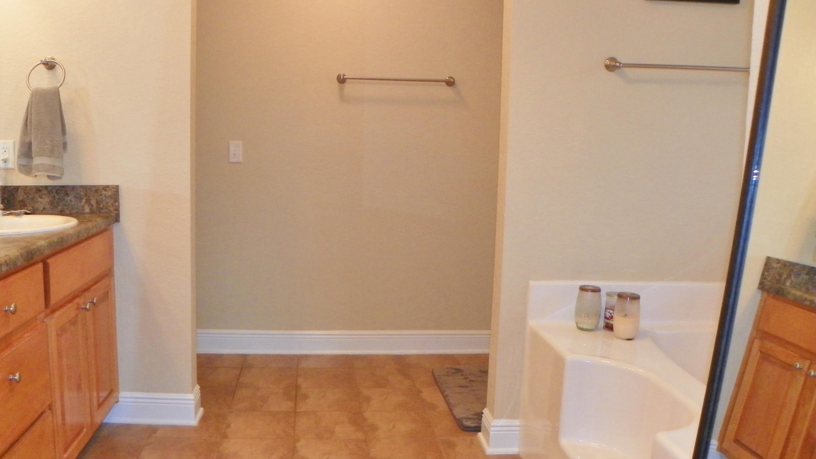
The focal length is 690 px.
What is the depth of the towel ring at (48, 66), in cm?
276.2
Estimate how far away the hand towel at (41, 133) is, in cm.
274.2
